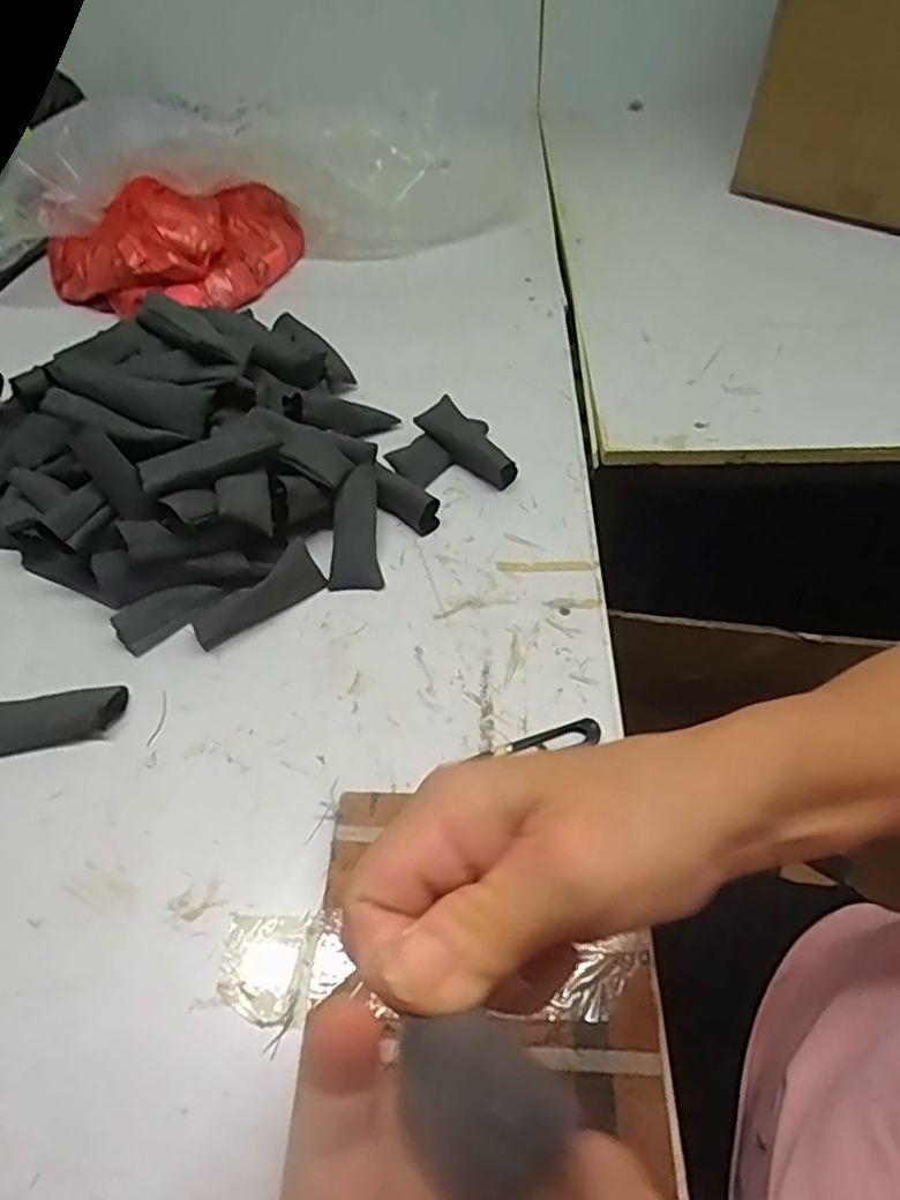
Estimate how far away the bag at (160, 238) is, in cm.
83.1
